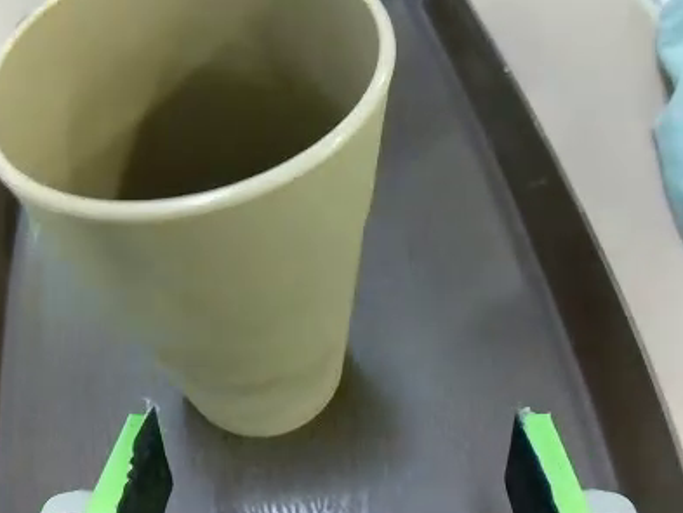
**Question:** For this image, determine the depth of the dark tray at (496, 268).
**Answer:** 27.8 cm

**Question:** Find the distance between the tan cup at (202, 164) and the camera.
**Answer:** 19.9 cm

**Question:** Is the camera more than 20 cm away from the spot at (242, 378)? Yes or no?
**Answer:** no

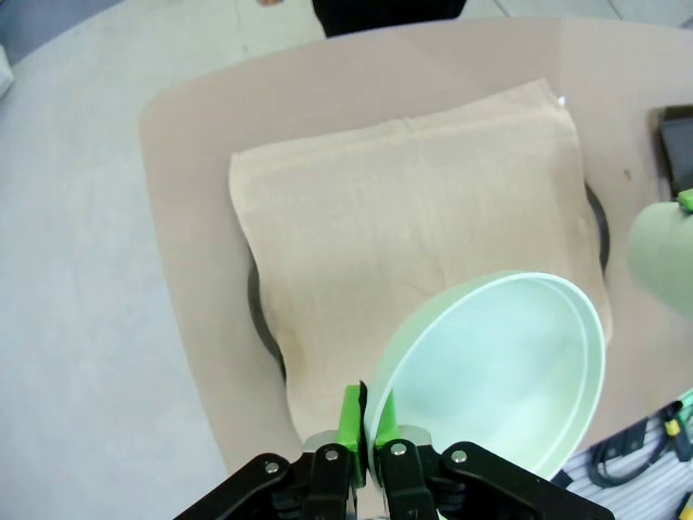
**Question:** For this image, determine the depth of the spot at (110, 94).
**Answer:** 118.9 cm

**Question:** Find the distance between the spot at (237, 54) and the camera.
**Answer:** 123.3 cm

**Question:** Is the camera more than 8.9 cm away from the spot at (513, 431)? Yes or no?
**Answer:** yes

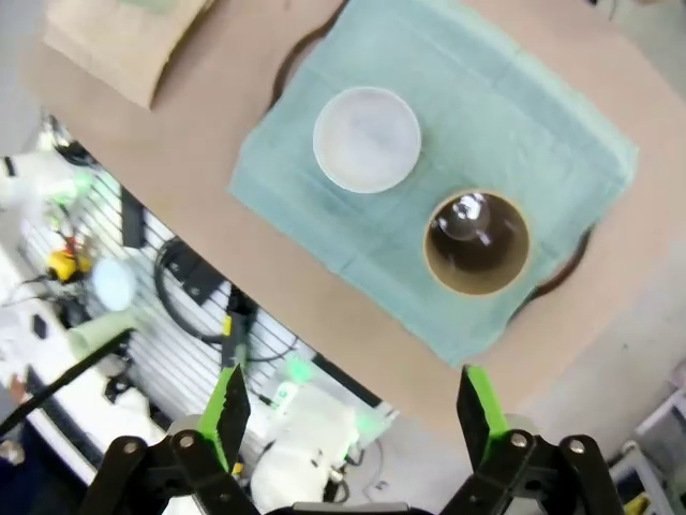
**Question:** For this image, determine the depth of the white bowl at (367, 141).
**Answer:** 42.8 cm

**Question:** Find the distance between the spot at (109, 291) and the camera.
**Answer:** 72.2 cm

**Question:** Is the camera more than 19 cm away from the spot at (579, 124)? Yes or no?
**Answer:** yes

